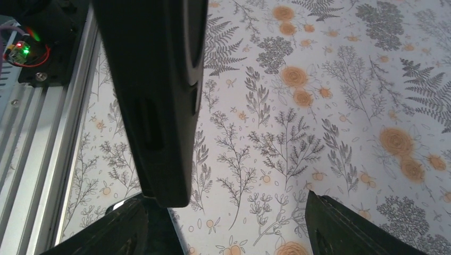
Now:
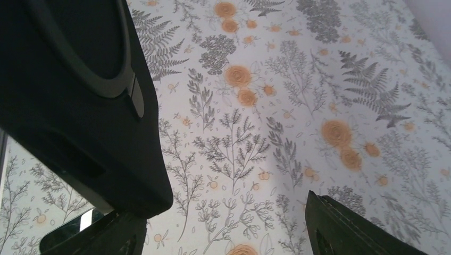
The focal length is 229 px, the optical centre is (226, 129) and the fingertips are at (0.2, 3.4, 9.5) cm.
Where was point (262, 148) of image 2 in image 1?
[316, 149]
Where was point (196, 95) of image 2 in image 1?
[253, 92]
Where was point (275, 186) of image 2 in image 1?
[329, 188]
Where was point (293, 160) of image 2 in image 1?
[348, 163]
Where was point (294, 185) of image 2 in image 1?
[349, 189]
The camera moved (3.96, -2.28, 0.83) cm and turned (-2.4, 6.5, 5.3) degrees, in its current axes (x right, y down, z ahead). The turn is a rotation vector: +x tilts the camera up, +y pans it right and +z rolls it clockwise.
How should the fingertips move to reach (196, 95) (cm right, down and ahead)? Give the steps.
Same point in image 1: (253, 92)
Lens distortion: small
Corrected for the turn = (253, 92) rotated by (2.4, -6.5, -5.3) degrees = (223, 81)
Shift in x = 223 − 196 = 27 px
Pixels from centre = 223 − 226 = -3 px
Depth = (focal length × move right − pixels from centre × move ahead) / shift = (229 × 3.96 − (-3) × 0.83) / 27 = (906.84 − (-2.49)) / 27 = 909.33 / 27 = 33.7 cm
Right of the camera = (x − centre x) × depth / focal length = (196 − 226) × 33.7 / 229 = -4.4 cm
Down from the camera = (y − centre y) × depth / focal length = (95 − 129) × 33.7 / 229 = -5.0 cm
Offset = (right, down, depth) − fingertips = (-4.4, -5.0, 33.7) − (0.2, 3.4, 9.5) = (-4.6, -8.4, 24.2) cm
Between the fingers? no
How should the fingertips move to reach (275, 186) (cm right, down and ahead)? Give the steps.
Same point in image 1: (329, 188)
Lens distortion: small
Corrected for the turn = (329, 188) rotated by (2.4, -6.5, -5.3) degrees = (303, 167)
Shift in x = 303 − 275 = 28 px
Pixels from centre = 303 − 226 = 77 px
Depth = (focal length × move right − pixels from centre × move ahead) / shift = (229 × 3.96 − 77 × 0.83) / 28 = (906.84 − 63.91) / 28 = 842.93 / 28 = 30.1 cm
Right of the camera = (x − centre x) × depth / focal length = (275 − 226) × 30.1 / 229 = 6.4 cm
Down from the camera = (y − centre y) × depth / focal length = (186 − 129) × 30.1 / 229 = 7.5 cm
Offset = (right, down, depth) − fingertips = (6.4, 7.5, 30.1) − (0.2, 3.4, 9.5) = (6.2, 4.1, 20.6) cm
Between the fingers? no
